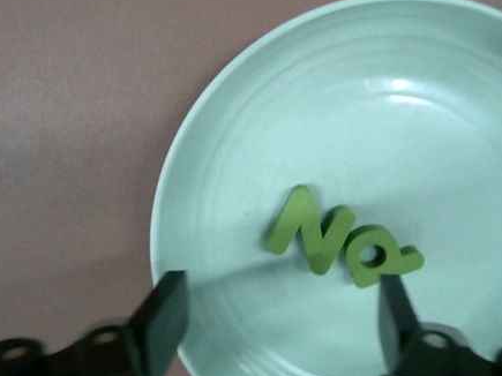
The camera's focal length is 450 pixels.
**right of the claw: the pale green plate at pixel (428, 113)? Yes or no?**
yes

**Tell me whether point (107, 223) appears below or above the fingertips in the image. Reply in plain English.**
In the image, point (107, 223) is above the fingertips.

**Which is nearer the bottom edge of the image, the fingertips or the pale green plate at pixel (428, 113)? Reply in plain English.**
The fingertips are closer to the bottom edge than the pale green plate at pixel (428, 113).

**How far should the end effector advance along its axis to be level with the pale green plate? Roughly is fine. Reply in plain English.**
About 0.04 metres along the axis.

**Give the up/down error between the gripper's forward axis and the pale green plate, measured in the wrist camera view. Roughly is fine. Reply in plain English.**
Jog 0.07 metres up.

